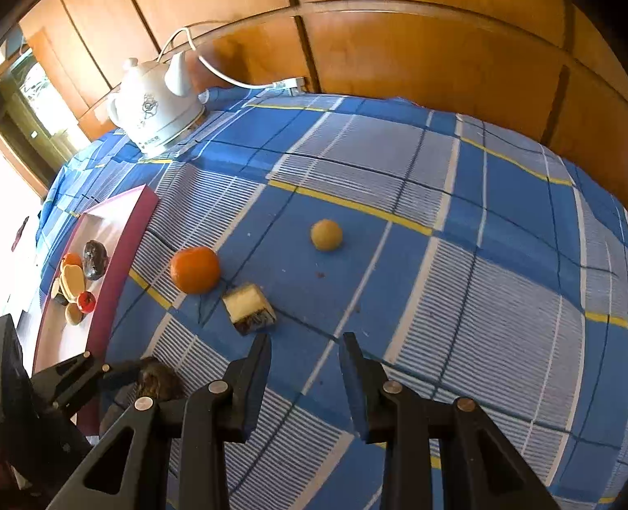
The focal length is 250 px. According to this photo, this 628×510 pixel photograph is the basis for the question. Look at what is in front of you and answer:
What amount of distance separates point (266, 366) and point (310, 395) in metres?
0.06

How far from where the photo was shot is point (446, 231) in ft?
0.61

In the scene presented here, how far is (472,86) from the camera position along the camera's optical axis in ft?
0.79

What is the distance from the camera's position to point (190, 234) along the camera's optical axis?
0.773 ft

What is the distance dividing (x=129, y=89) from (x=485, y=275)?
53.5 centimetres

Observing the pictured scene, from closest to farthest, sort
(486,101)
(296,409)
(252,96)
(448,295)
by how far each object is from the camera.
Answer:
(296,409) < (448,295) < (486,101) < (252,96)

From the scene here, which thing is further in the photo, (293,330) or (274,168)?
(274,168)

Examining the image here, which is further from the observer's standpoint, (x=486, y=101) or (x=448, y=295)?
(x=486, y=101)

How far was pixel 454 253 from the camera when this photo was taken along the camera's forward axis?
0.576 feet

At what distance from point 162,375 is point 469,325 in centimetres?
22.1

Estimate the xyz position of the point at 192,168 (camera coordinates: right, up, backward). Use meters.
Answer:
(-0.156, 0.116, -0.288)

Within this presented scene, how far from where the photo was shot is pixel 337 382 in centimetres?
14.6

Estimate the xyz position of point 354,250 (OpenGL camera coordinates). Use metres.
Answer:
(0.031, 0.004, -0.194)

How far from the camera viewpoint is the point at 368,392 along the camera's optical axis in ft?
0.24

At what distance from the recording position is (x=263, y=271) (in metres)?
0.20

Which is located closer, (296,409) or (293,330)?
(296,409)

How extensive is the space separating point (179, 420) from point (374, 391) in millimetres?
66

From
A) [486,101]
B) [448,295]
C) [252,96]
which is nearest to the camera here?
[448,295]

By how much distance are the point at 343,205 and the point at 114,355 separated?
255mm

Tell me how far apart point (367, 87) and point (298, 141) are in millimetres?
176

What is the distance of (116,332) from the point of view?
0.17m

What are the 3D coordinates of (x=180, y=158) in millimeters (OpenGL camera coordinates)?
(-189, 143, -307)

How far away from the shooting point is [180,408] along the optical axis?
0.06 metres
